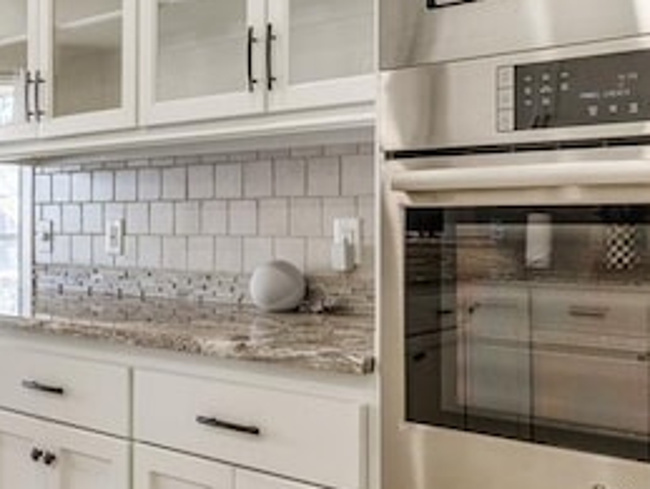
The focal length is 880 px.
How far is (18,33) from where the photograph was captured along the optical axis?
2.51 metres

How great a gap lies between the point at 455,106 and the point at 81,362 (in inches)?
41.1

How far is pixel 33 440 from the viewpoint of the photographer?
203 cm

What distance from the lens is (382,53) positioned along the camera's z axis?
1.50 metres

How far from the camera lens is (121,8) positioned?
2.26 metres

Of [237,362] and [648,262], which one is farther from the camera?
[237,362]

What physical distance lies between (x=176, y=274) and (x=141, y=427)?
84 centimetres

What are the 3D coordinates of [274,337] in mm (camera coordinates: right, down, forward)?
(-109, 188, 1798)

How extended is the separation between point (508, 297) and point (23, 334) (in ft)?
3.97

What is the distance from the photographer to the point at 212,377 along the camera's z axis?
1.74 meters

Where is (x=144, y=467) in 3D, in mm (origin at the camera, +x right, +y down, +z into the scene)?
(-388, 474, 1841)

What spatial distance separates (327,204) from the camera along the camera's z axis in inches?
91.4

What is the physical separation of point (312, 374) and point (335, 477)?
18 cm

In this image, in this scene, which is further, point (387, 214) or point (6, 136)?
point (6, 136)

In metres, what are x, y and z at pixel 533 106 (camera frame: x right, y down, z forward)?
(0.30, -0.21, 1.35)

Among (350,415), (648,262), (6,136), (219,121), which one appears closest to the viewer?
(648,262)

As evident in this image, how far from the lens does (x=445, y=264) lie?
1.45 m

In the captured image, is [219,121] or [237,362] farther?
[219,121]

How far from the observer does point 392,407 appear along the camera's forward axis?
4.93 ft

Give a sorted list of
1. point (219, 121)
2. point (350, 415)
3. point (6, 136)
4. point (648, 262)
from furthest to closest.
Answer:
point (6, 136) → point (219, 121) → point (350, 415) → point (648, 262)

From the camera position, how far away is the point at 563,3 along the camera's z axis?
4.35 feet

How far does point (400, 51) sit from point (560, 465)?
0.69 m

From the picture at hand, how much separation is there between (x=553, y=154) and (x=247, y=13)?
0.94m
